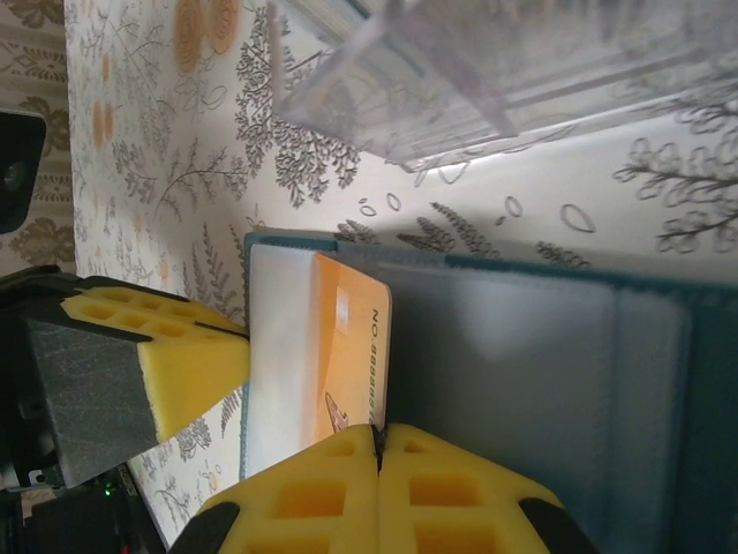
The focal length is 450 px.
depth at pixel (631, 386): 0.068 m
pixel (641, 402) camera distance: 0.067 m
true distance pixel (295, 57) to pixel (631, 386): 0.132 m
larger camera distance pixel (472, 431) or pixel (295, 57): pixel (295, 57)
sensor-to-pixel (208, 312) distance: 0.177 m
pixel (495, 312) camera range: 0.085 m
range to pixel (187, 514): 0.271 m
